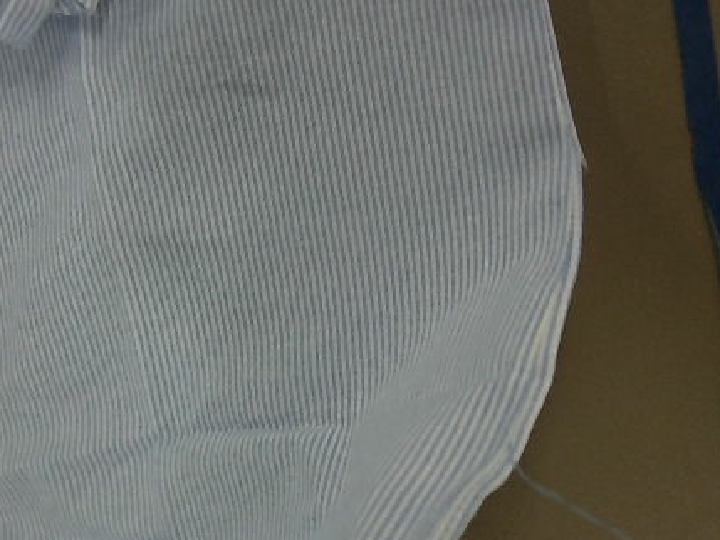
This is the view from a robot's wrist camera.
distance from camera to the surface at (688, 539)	24.6 cm
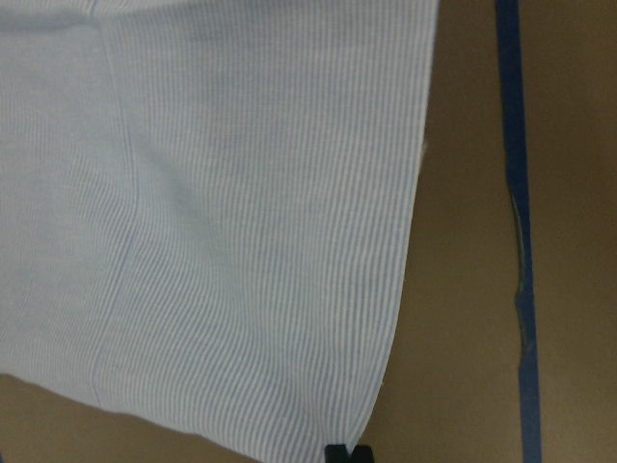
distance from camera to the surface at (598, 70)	19.7 cm
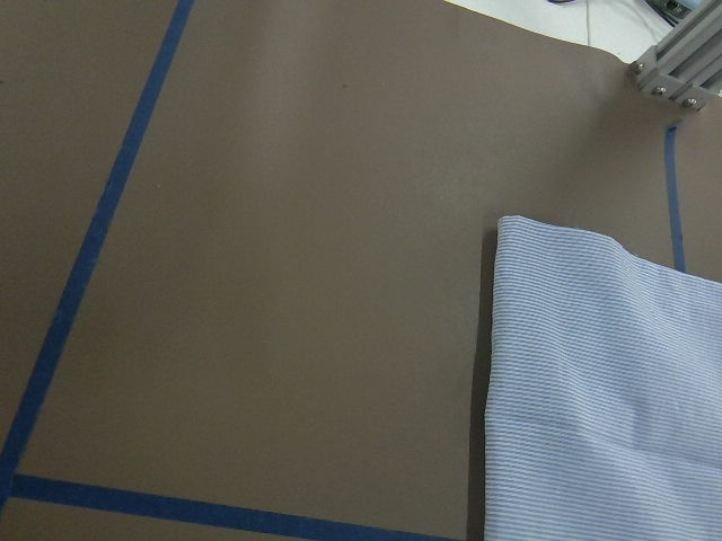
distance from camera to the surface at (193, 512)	25.7 cm
